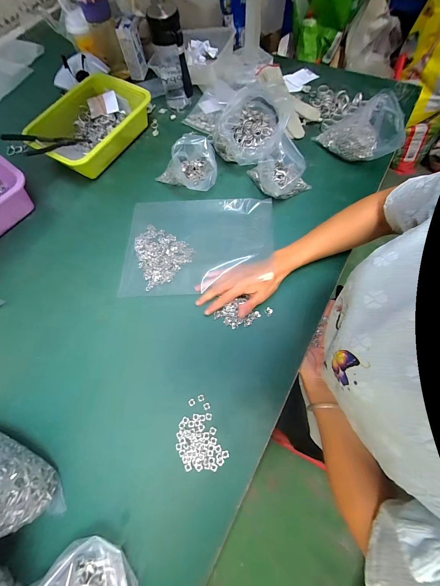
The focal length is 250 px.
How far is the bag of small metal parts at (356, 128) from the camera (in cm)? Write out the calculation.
Endpoints: (318, 143), (394, 93)
Actual size ≈ 19.3 cm
Size in the image = √((394 - 318)² + (143 - 93)²) = 91 px
Depth = focal length × actual size / size in the image = 250 × 19.3 / 91 = 53.0 cm
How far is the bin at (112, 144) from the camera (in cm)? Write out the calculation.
Endpoints: (53, 159), (131, 83)
Actual size ≈ 26.3 cm
Size in the image = √((131 - 53)² + (159 - 83)²) = 109 px
Depth = focal length × actual size / size in the image = 250 × 26.3 / 109 = 60.3 cm
